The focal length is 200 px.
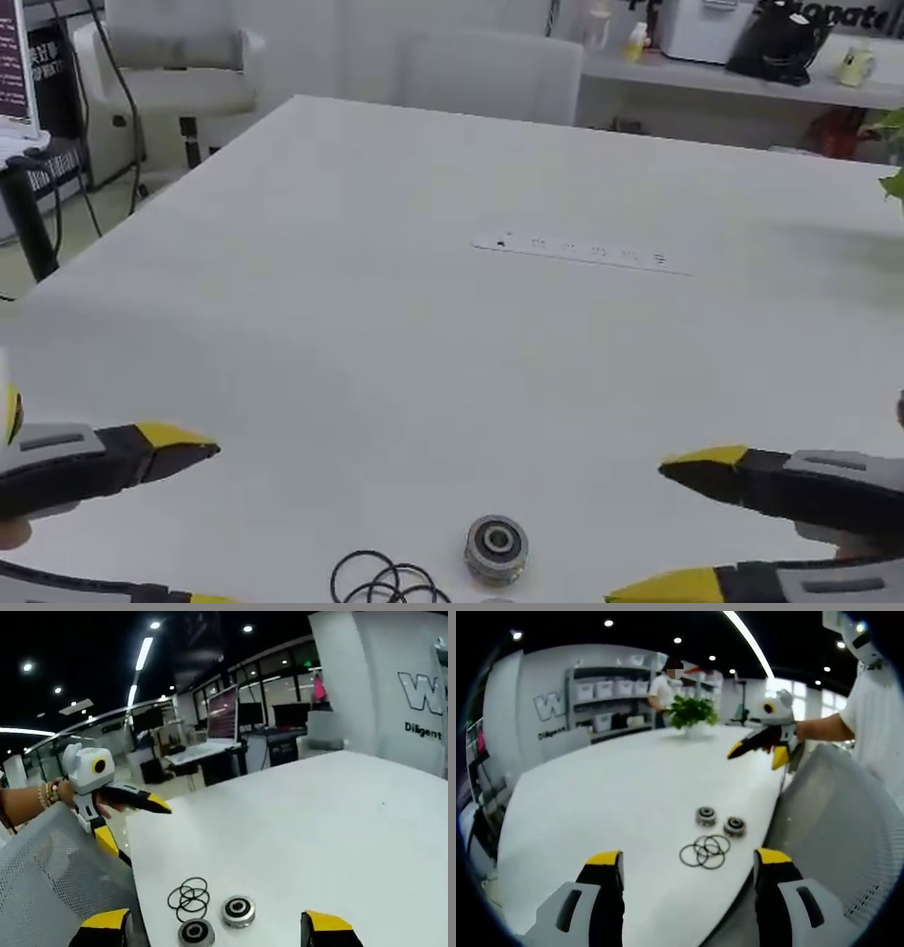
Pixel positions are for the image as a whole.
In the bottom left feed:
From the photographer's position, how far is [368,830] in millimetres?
324

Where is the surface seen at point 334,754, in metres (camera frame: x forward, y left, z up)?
(0.970, -0.592, 0.155)

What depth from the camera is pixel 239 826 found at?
422 millimetres

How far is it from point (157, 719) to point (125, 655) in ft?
4.669

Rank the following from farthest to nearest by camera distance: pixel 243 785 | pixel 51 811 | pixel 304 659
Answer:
pixel 304 659, pixel 243 785, pixel 51 811

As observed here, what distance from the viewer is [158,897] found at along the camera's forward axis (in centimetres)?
25.3

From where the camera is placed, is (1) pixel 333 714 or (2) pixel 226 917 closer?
(2) pixel 226 917

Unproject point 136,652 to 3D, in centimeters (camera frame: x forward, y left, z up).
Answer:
(277.0, 145.6, 229.1)

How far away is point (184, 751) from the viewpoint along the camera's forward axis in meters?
0.955

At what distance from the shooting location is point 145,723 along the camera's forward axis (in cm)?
343.1

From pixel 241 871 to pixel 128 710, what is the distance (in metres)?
5.570

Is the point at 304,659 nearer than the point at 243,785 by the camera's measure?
No

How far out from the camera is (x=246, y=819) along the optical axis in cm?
44.9

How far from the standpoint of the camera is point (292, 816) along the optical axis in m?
0.430

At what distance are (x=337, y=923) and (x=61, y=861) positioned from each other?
33.5 centimetres

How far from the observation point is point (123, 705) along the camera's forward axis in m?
4.736

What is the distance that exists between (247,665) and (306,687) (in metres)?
1.623
